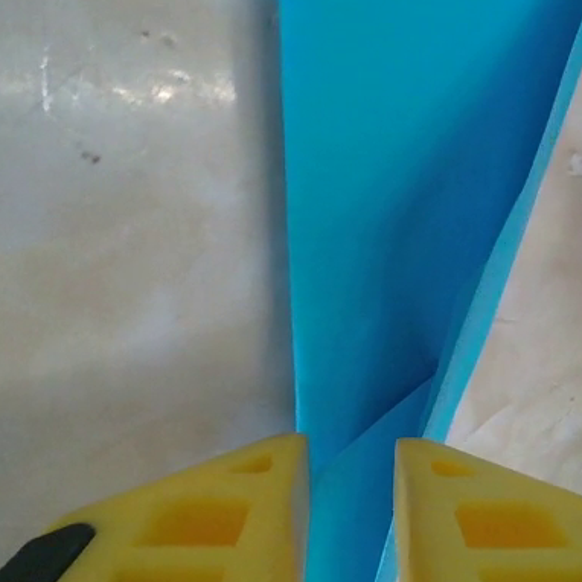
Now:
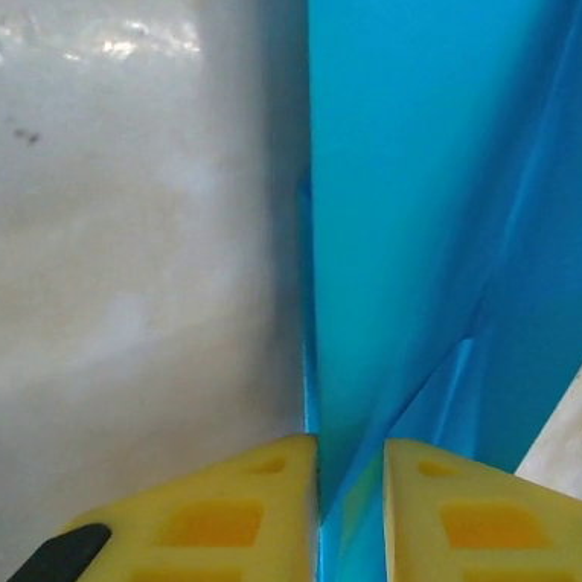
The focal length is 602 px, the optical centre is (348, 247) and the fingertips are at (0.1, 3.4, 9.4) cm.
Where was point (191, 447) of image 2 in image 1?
[210, 428]
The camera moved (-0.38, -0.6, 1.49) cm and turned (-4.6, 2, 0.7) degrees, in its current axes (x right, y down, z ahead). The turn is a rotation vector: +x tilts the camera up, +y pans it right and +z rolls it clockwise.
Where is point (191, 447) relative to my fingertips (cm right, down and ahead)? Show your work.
Match in image 1: (210, 428)
Lens distortion: small
Without the rotation = (210, 428) rotated by (4.6, -2, -0.7) degrees = (193, 379)
Shift in y = 379 - 447 = -68 px
Pixels from centre = 379 - 247 = 132 px
Depth = (focal length * move down - pixels from centre * move ahead) / shift = (602 * (-0.6) - 132 * 1.49) / (-68) = (-361.2 - 196.68) / (-68) = -557.88 / (-68) = 8.2 cm
Right of the camera = (x - centre x) * depth / focal length = (191 - 348) * 8.2 / 602 = -2.1 cm
Down from the camera = (y - centre y) * depth / focal length = (447 - 247) * 8.2 / 602 = 2.7 cm
From the fingertips = (right, down, depth) - fingertips = (-2.1, 2.7, 8.2) - (0.1, 3.4, 9.4) = (-2.2, -0.7, -1.2) cm
Between the fingers? maybe
